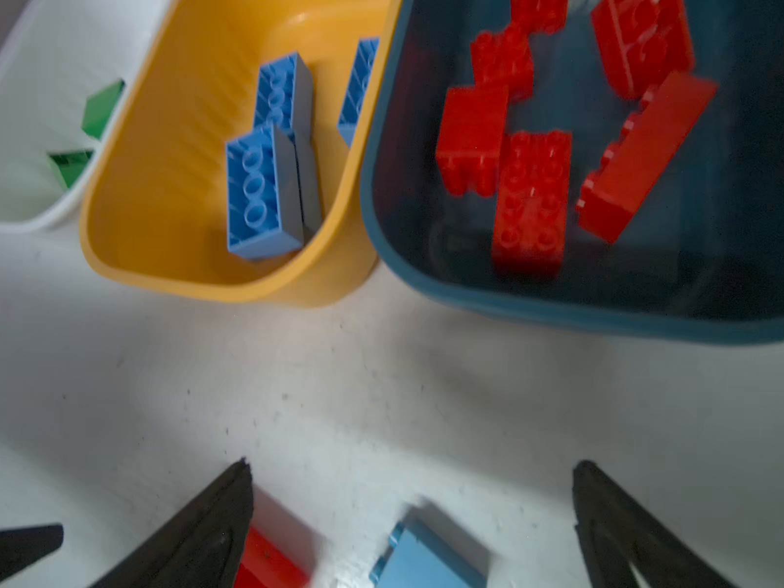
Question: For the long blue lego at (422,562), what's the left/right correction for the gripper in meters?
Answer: right 0.005

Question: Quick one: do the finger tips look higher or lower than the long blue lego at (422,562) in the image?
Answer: higher

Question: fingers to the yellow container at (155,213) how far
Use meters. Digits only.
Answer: 0.221

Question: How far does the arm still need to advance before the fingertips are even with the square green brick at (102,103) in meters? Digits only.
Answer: 0.236

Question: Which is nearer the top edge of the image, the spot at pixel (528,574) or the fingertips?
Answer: the fingertips

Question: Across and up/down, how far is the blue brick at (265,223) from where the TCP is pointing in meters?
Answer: left 0.072 / up 0.041

